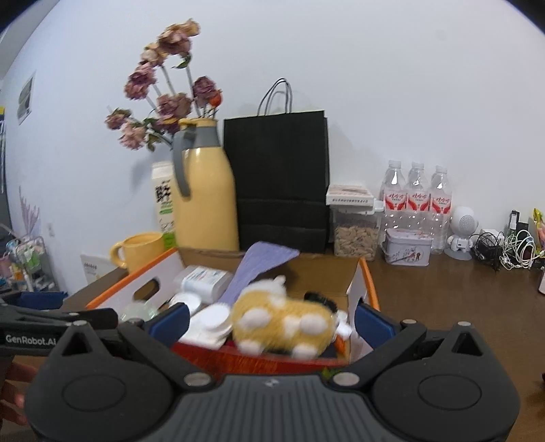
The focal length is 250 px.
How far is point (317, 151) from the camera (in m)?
0.50
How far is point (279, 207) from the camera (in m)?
0.57
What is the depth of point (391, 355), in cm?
6.5
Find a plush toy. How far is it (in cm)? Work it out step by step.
Location: (267, 320)
Opposite edges: (231, 313), (337, 321)
Size in the image = √((337 − 231)² + (321 − 313)²) = 106 px
Actual size ≈ 10.0 cm
Distance = focal length × actual size ÷ size in the image = 250 × 10.0 ÷ 106 = 23.6 cm
